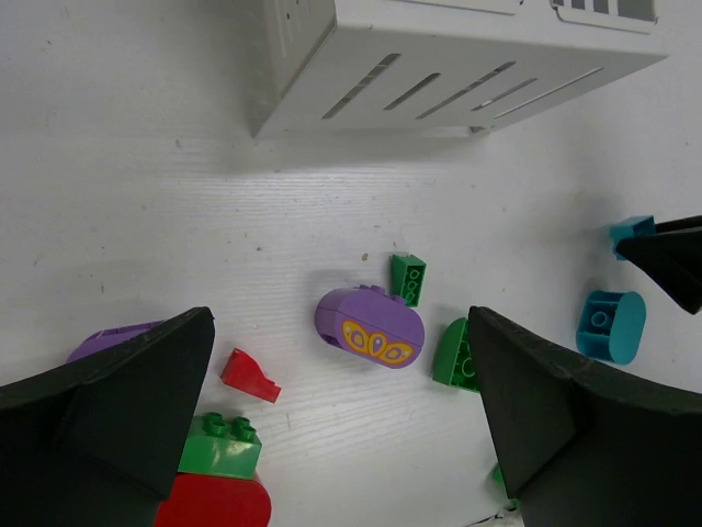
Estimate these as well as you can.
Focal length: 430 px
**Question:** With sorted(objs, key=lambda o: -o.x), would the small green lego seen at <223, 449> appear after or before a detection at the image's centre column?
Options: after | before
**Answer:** after

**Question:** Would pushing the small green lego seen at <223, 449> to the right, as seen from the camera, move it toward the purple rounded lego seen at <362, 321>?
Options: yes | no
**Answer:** yes

